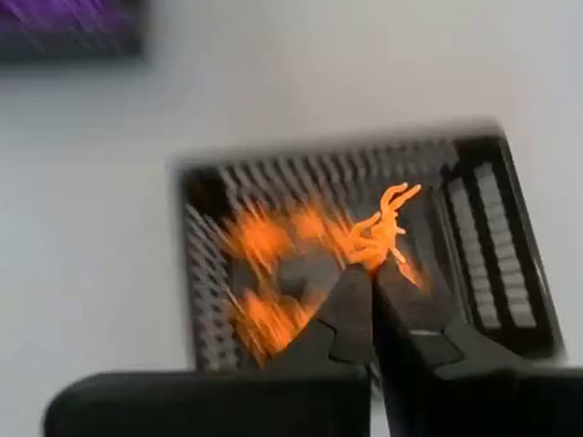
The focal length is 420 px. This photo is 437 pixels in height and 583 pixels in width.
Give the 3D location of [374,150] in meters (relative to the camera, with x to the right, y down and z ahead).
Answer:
(0.038, -0.031, 0.188)

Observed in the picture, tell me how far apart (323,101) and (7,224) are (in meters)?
0.176

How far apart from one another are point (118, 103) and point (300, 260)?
5.19 inches

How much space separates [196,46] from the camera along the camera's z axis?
0.243 metres

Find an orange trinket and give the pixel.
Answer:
[386, 222]

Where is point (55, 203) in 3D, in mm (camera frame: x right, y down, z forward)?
(-120, -8, 222)

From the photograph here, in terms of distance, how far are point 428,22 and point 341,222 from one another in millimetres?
144

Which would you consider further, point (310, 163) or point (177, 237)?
point (177, 237)

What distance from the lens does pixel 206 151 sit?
231 millimetres

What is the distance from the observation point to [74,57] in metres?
0.233

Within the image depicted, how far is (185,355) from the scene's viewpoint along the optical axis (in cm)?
20.9

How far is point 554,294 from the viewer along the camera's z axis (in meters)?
0.222

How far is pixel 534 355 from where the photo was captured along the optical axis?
0.545 feet

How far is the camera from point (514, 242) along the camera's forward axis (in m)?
0.184

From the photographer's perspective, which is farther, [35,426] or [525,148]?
[525,148]

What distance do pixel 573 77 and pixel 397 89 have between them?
0.390 ft

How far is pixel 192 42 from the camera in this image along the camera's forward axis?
0.800ft

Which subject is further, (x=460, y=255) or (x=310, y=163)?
(x=460, y=255)
